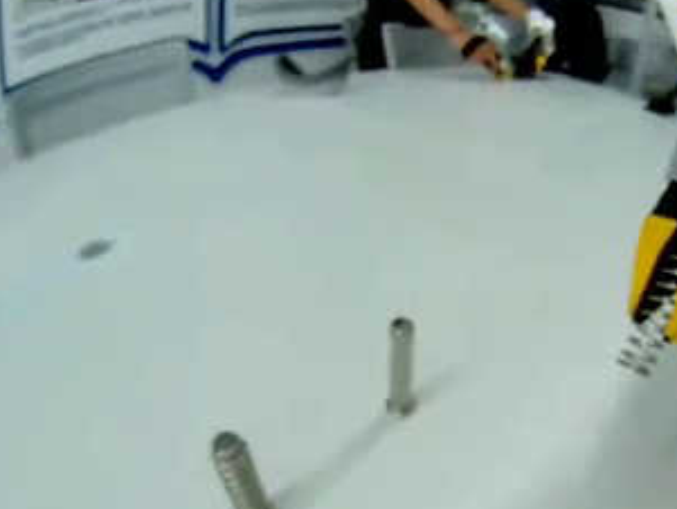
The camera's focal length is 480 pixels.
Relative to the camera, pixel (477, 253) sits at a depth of 39.1 cm.
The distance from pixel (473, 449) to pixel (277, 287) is 19.3 cm.
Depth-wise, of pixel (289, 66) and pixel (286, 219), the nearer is pixel (286, 219).
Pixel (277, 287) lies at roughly 35.9 cm from the camera.
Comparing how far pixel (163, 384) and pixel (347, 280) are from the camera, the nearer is pixel (163, 384).
